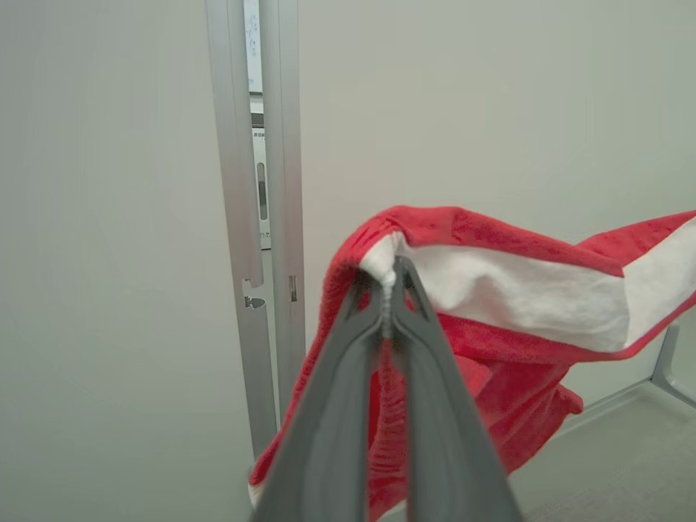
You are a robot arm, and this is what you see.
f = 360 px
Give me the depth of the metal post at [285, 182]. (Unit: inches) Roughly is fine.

approximately 15 inches

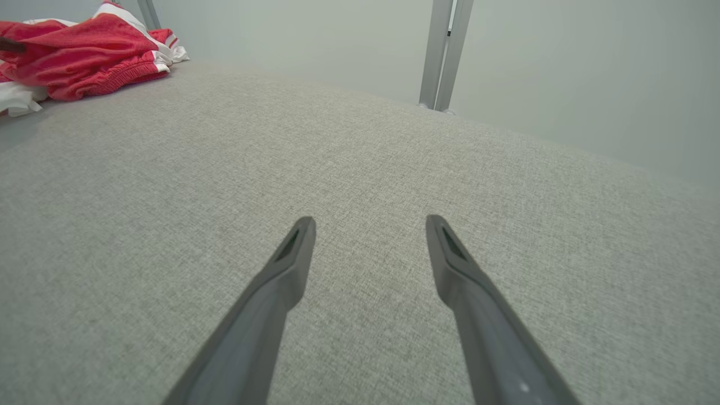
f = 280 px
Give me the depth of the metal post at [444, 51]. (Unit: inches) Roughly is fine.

approximately 23 inches

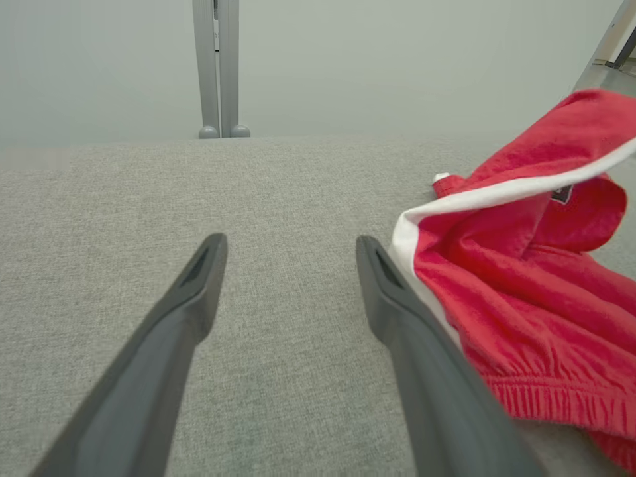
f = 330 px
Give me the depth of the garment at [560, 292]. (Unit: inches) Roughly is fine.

approximately 7 inches

